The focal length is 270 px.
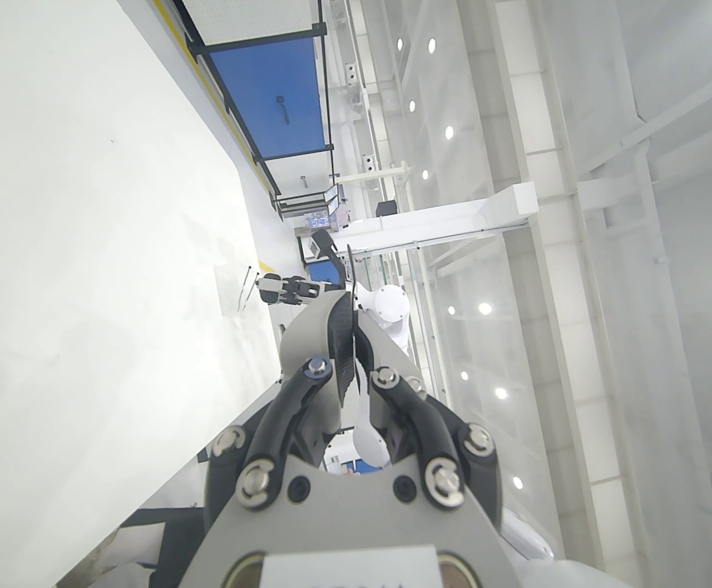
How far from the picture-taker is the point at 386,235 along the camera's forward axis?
293.2cm

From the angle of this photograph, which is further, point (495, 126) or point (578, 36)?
point (495, 126)

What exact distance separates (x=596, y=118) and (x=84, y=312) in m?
3.12

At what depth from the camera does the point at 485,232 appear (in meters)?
2.69

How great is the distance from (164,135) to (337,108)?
5.01m

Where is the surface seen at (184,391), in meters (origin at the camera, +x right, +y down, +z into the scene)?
(-0.212, 0.103, 0.325)

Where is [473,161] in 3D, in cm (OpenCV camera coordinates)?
(139.5, -169.7, 286.8)

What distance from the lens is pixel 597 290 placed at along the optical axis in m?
2.09

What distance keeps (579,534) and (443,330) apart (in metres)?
2.96

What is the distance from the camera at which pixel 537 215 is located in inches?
84.90

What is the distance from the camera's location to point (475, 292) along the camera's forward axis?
348.3cm

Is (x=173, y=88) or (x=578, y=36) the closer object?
(x=173, y=88)

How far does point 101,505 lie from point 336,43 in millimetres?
5703

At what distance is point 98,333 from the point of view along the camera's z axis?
22.1 cm

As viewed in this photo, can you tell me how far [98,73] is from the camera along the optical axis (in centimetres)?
25.9

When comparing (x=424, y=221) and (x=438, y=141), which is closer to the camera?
(x=424, y=221)

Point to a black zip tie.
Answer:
(354, 279)

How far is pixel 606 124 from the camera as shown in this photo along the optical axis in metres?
1.83
